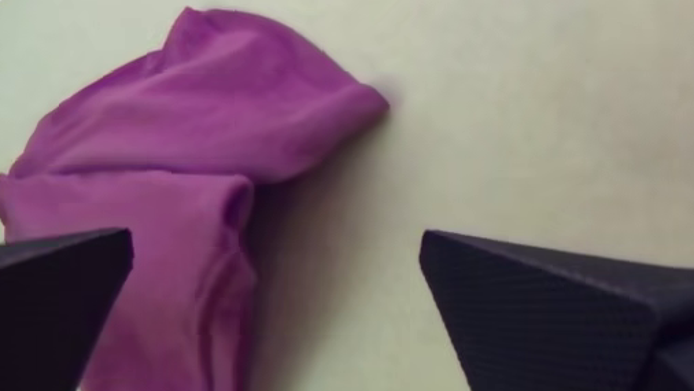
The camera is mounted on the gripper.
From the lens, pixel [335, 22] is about 223 mm away.
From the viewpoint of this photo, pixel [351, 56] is 216 mm away.
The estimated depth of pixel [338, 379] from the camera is 197 mm.
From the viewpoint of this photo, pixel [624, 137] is 156 mm away.
